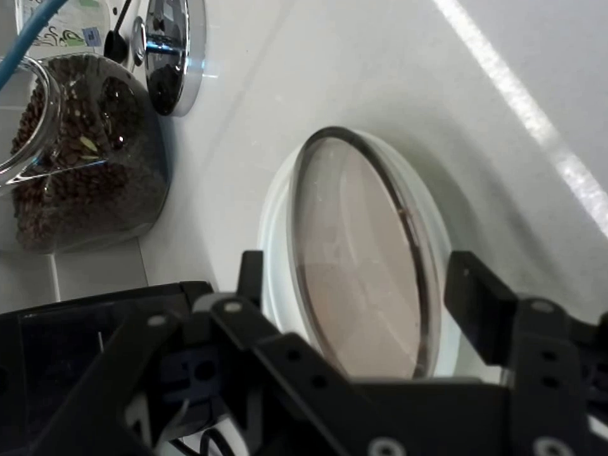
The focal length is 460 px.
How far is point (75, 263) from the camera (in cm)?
56.3
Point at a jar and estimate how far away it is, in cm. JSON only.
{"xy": [57, 192], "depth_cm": 44.1}
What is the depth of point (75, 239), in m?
0.501
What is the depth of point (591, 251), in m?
0.146
